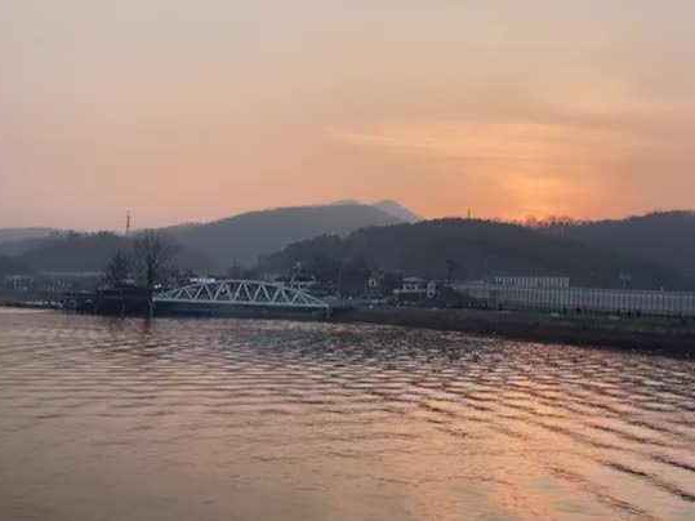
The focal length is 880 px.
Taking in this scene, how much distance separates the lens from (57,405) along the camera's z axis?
802 inches

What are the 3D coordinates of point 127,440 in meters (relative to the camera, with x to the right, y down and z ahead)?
(-4.15, 3.39, 16.33)

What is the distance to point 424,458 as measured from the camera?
618 inches

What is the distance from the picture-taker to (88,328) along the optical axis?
206 ft

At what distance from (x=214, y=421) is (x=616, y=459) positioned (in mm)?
8199

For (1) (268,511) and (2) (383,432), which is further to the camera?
(2) (383,432)

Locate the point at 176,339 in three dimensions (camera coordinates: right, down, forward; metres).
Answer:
(-9.87, 4.57, 50.02)

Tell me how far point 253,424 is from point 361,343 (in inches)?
1295

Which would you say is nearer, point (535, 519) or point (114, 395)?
point (535, 519)

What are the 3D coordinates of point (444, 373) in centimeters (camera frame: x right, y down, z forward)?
(355, 415, 3233)

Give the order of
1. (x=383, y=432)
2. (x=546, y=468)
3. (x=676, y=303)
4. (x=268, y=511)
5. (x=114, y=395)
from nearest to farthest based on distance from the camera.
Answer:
1. (x=268, y=511)
2. (x=546, y=468)
3. (x=383, y=432)
4. (x=114, y=395)
5. (x=676, y=303)

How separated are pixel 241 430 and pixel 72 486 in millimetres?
5378

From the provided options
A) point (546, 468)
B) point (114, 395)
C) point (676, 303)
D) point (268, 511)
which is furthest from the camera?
point (676, 303)

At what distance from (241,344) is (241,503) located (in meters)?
33.8

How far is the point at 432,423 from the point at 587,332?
4358 cm

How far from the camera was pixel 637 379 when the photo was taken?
31823mm

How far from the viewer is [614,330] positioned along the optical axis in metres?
58.7

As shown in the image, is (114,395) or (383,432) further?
(114,395)

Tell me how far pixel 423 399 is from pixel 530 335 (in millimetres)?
43473

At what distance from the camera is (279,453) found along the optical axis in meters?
15.6

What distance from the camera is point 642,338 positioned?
5472 cm

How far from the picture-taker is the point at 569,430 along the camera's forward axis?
19353 millimetres

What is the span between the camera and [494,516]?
39.5 feet
